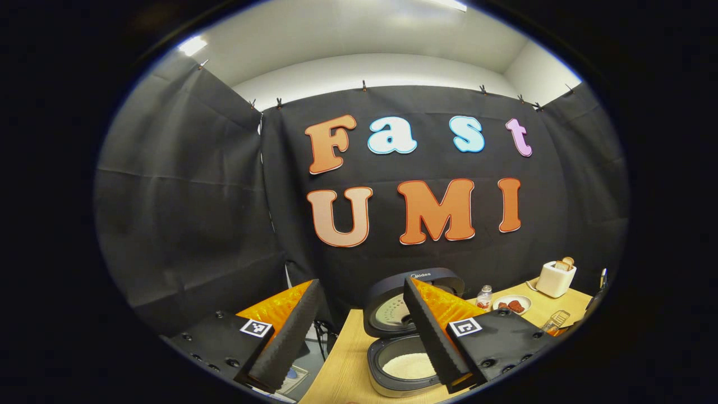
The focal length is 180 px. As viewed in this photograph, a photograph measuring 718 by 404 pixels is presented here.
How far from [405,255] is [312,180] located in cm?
60.4

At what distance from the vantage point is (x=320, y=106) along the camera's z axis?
86.6 cm

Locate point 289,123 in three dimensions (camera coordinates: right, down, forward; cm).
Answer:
(-41.1, -54.8, 89.3)

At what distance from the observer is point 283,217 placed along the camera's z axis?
2.935 ft

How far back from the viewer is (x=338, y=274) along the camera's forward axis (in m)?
0.850

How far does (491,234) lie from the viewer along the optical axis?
690mm

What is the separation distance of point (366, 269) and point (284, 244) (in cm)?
45.9

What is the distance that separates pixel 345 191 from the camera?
82.2 centimetres

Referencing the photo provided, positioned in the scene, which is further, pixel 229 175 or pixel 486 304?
pixel 229 175

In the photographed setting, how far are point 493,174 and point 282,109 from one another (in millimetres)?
1276

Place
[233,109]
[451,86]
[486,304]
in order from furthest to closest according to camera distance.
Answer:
[451,86] > [233,109] > [486,304]

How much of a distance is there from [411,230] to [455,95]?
35.31 inches

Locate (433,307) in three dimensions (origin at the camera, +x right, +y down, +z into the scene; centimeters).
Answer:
(5.1, 7.9, 9.6)

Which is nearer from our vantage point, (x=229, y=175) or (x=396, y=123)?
(x=229, y=175)

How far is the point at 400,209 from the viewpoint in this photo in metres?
0.770

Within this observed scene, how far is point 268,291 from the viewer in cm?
68.0

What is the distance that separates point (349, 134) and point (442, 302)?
2.896ft

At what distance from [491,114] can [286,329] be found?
121.2cm

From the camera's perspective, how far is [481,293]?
47.5cm

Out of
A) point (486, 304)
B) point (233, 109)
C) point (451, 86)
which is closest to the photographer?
point (486, 304)

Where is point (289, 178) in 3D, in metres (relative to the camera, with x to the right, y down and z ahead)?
(-0.377, -0.165, 0.913)

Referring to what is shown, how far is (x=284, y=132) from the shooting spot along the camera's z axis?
2.967ft

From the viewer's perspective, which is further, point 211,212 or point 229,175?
point 229,175
